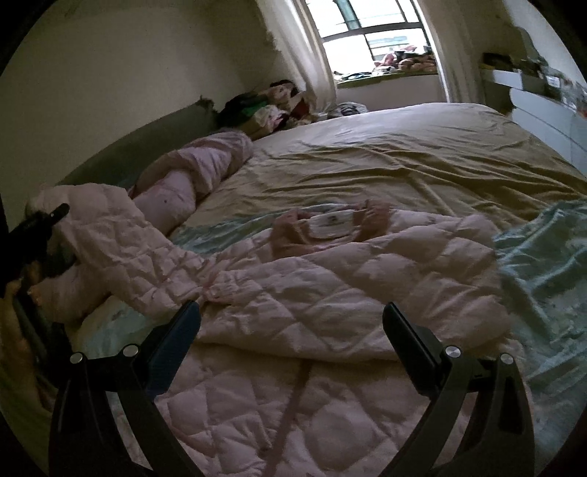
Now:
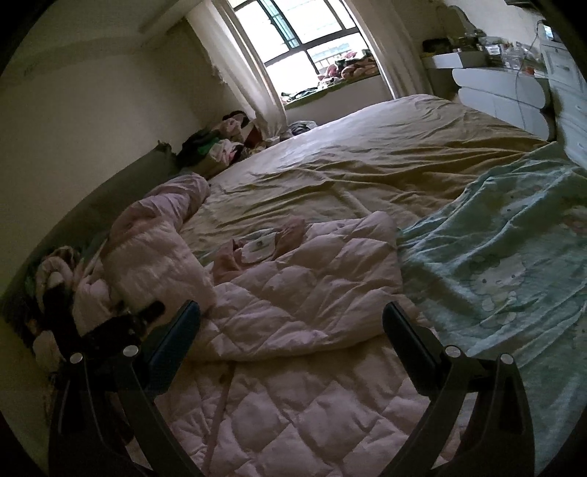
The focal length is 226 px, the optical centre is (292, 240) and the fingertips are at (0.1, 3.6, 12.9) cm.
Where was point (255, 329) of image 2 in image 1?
[351, 323]
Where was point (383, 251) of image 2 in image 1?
[489, 258]
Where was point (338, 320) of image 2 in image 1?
[452, 324]
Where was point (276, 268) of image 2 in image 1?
[369, 252]
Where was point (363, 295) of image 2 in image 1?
[474, 301]
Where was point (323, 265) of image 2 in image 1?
[427, 259]
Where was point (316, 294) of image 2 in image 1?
[422, 290]
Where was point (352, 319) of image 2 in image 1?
[467, 325]
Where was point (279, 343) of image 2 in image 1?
[383, 344]
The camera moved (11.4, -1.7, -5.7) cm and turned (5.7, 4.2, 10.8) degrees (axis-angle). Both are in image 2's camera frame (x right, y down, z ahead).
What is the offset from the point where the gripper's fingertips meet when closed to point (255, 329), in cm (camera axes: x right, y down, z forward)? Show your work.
Match in image 1: (351, 323)
Lens distortion: too large to triangulate
Depth ~ 27.8 cm
Right of the camera ~ -4.9 cm
Down from the camera ~ 11.7 cm
Offset = (right, down, depth) - fingertips = (-4.9, 11.7, 27.8) - (0.1, 3.6, 12.9) = (-5.0, 8.1, 14.9) cm
Between the fingers? no
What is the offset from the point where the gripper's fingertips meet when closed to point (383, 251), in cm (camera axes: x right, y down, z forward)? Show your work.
Match in image 1: (489, 258)
Lens distortion: too large to triangulate
Depth ~ 27.3 cm
Right of the camera ~ 11.7 cm
Down from the camera ~ 1.5 cm
Offset = (right, down, depth) - fingertips = (11.7, 1.5, 27.3) - (0.1, 3.6, 12.9) = (11.6, -2.1, 14.4) cm
Between the fingers? no
